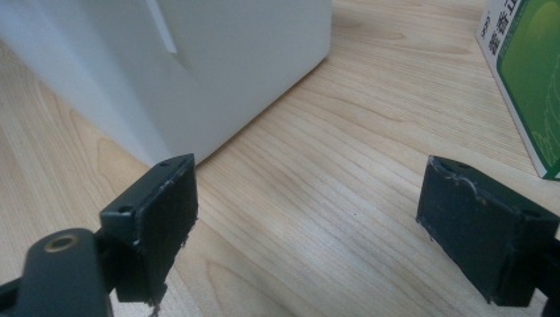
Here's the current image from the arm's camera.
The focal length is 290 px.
### what is distance of the surface at (136, 17) to the camera
10.4 cm.

### For this image, determine the depth of the surface at (528, 272).
6.2 cm.

### Tell me the distance between the camera and the green carton at pixel (527, 73).
14.7 cm.

### From this vantage point, how far off is the surface at (431, 297)?
10.5 cm.

